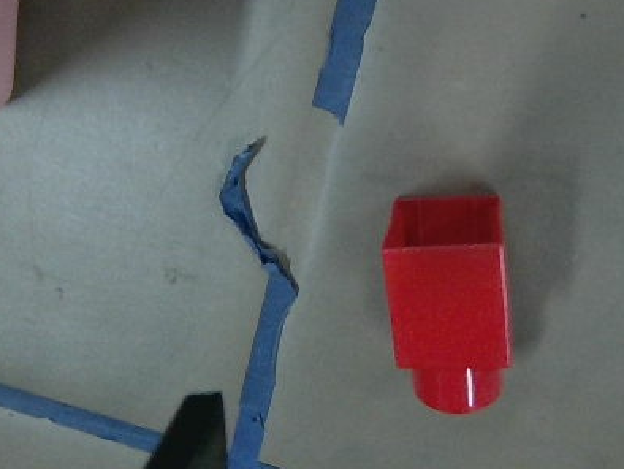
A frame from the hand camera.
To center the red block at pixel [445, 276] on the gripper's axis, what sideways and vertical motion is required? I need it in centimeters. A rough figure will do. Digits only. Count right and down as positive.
[0, -2]

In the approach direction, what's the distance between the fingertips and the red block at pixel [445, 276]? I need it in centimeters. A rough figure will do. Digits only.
3

